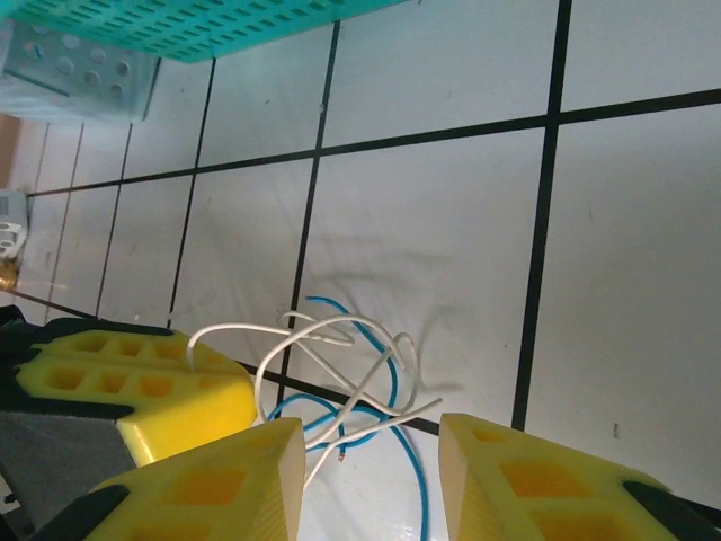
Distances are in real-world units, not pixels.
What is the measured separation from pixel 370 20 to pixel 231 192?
4.20 inches

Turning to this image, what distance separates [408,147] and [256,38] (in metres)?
0.11

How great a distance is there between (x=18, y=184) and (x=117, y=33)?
1.223 ft

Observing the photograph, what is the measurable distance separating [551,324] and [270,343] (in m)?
0.12

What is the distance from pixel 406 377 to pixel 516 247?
5.7 cm

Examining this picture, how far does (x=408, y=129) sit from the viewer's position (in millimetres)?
168

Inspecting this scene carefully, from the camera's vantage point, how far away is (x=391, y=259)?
16.4cm

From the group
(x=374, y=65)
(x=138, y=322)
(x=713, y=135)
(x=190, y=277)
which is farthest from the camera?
(x=138, y=322)

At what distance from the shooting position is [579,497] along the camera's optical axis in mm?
60

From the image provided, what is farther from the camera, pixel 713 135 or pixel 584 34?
pixel 584 34

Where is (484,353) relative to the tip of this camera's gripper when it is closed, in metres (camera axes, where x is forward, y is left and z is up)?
(0.044, -0.036, 0.010)

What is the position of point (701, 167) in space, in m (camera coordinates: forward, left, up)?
(0.110, -0.085, 0.027)

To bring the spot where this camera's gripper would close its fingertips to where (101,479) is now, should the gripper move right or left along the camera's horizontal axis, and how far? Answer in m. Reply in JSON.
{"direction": "left", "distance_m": 0.069}

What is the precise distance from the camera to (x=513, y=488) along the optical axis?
0.07 meters

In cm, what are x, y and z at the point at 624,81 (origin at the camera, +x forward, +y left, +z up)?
(12.3, -7.4, 5.4)

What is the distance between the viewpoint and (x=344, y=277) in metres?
0.18

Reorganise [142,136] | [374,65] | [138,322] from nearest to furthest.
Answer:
[374,65], [138,322], [142,136]

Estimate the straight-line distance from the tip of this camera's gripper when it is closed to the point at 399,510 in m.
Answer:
0.07

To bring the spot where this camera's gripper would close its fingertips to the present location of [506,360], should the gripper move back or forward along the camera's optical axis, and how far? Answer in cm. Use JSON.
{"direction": "forward", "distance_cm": 4.0}

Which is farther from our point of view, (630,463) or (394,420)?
(394,420)

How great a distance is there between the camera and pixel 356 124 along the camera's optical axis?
0.18 meters

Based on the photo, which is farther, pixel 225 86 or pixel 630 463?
pixel 225 86

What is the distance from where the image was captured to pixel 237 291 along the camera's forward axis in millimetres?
218

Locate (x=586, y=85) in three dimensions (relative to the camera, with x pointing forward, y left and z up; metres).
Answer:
(0.130, -0.067, 0.056)

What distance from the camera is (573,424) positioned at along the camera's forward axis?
0.391 feet

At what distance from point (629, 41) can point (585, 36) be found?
0.50 inches

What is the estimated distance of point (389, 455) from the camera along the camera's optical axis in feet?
0.50
